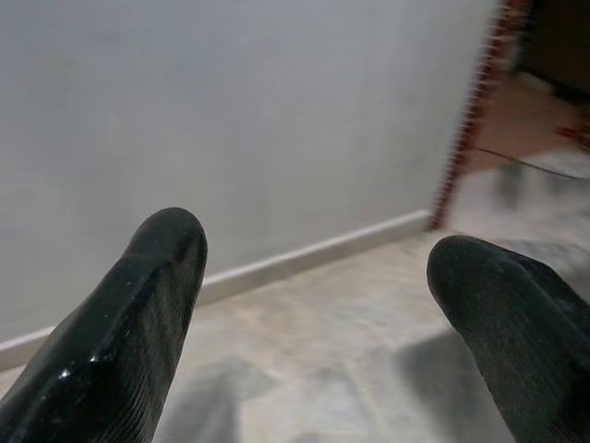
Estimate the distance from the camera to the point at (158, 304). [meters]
The camera is 0.068 metres from the point at (158, 304).
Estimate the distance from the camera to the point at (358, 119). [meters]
The camera is 0.849 metres from the point at (358, 119).
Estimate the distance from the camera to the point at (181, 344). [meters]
The camera is 0.087 metres from the point at (181, 344).
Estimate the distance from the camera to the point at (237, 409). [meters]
The camera is 0.806 metres from the point at (237, 409).
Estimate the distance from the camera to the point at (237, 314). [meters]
The camera is 0.960 metres from the point at (237, 314).
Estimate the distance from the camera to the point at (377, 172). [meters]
The camera is 0.963 metres from the point at (377, 172).
